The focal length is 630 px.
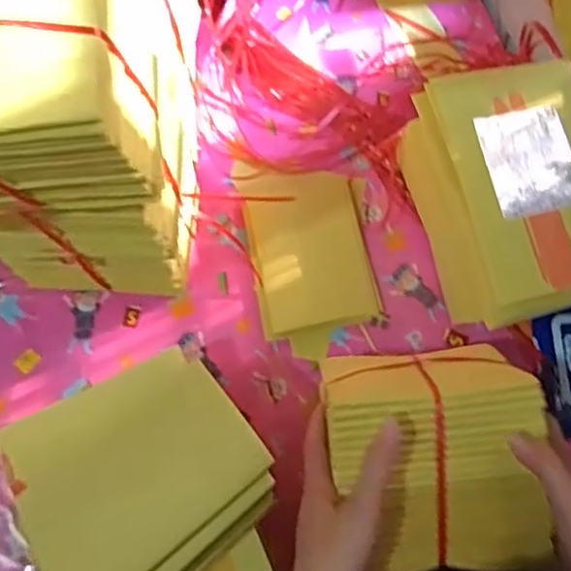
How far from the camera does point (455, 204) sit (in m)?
0.592

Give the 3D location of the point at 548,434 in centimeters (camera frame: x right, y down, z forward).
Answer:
(19.8, 11.0, 47.1)

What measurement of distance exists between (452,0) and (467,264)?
435 millimetres

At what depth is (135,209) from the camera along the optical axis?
0.499 meters

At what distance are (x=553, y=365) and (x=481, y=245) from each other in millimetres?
190

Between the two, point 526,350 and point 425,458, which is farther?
point 526,350

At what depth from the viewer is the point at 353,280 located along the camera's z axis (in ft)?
2.259

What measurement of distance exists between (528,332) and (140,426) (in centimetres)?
41.1

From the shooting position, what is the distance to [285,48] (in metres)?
0.787

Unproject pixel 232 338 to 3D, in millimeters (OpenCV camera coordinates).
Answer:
(-52, 52, 710)

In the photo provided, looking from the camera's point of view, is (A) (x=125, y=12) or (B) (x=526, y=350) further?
(B) (x=526, y=350)

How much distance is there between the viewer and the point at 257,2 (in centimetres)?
79.1

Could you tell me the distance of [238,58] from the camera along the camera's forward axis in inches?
30.48

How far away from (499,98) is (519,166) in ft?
0.251

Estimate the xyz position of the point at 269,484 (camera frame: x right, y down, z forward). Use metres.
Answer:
(-0.008, 0.151, 0.537)

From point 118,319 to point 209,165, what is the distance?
197mm

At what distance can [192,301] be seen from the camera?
28.46 inches

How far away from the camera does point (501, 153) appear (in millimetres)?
573

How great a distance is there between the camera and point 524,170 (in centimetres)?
56.6

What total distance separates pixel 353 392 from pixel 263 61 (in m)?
0.463

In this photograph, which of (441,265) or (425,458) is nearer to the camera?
(425,458)
